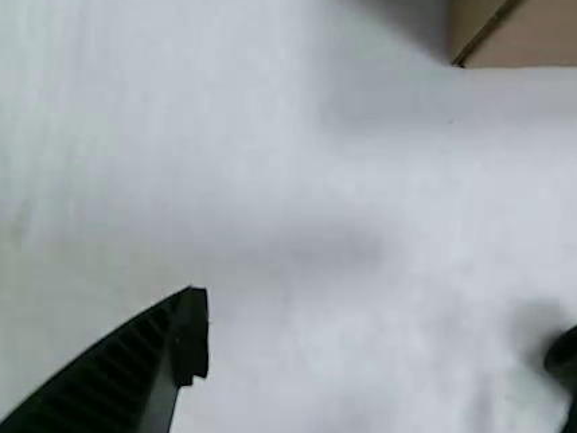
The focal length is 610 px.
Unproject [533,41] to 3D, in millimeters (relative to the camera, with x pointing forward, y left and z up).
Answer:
(155, -60, 43)

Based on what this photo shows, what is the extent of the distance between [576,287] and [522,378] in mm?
28

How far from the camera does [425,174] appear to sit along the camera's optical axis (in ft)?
0.549

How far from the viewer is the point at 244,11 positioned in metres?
0.171

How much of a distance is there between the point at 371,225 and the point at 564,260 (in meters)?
0.050

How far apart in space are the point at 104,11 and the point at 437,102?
0.097 m

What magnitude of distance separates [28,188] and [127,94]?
0.038 meters

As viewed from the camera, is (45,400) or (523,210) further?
(523,210)

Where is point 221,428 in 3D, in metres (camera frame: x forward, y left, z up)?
(0.157, 0.018, -0.055)

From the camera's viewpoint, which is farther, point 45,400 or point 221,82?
point 221,82

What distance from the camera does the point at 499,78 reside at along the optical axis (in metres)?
0.172

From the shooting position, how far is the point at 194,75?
168mm

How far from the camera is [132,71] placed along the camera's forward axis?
168mm

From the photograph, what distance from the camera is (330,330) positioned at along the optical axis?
0.529 ft

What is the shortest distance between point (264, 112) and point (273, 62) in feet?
0.048

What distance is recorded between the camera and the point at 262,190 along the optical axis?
0.165 metres

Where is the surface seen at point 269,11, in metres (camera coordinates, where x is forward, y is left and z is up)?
(0.172, 0.005, 0.058)

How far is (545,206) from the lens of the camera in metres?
0.168

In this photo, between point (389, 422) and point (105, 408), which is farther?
point (389, 422)

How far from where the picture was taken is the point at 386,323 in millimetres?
162

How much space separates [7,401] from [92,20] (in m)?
0.107
